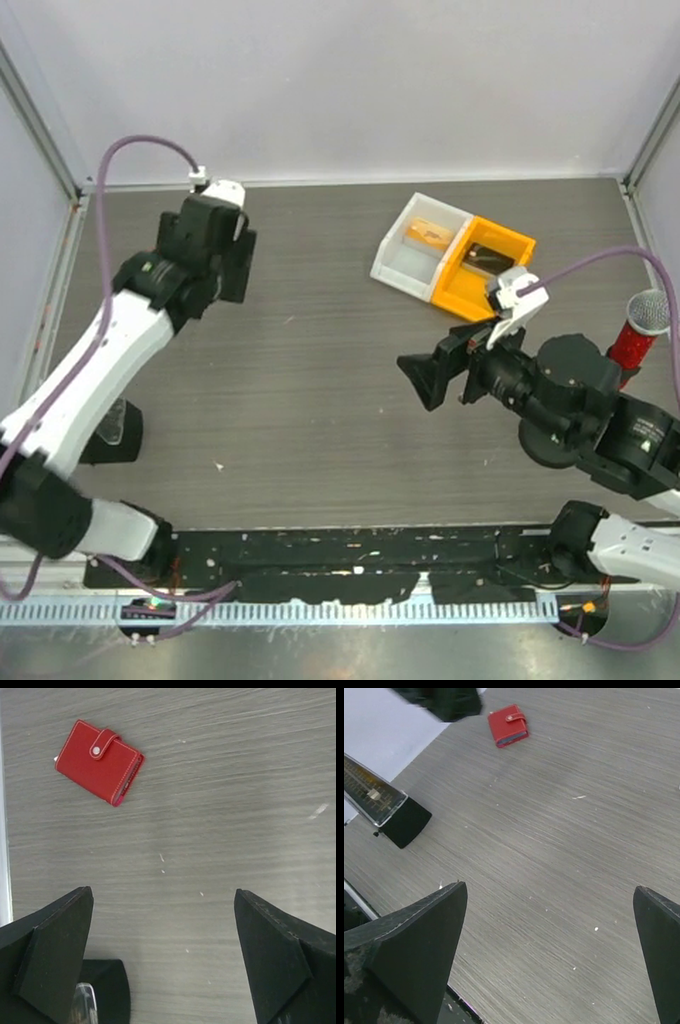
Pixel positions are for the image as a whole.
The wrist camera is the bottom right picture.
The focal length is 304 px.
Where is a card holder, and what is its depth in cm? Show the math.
Pixel: (506, 724)
Edges: (492, 732), (525, 719)
Apparent size = sqrt((525 - 492)^2 + (732 - 719)^2) = 35 px
Real size: about 7.9 cm
Distance from the camera = focal length * real size / apparent size = 304 * 7.9 / 35 = 68.6 cm
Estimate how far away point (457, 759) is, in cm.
67.8
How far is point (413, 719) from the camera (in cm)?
74.8
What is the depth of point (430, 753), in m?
0.710
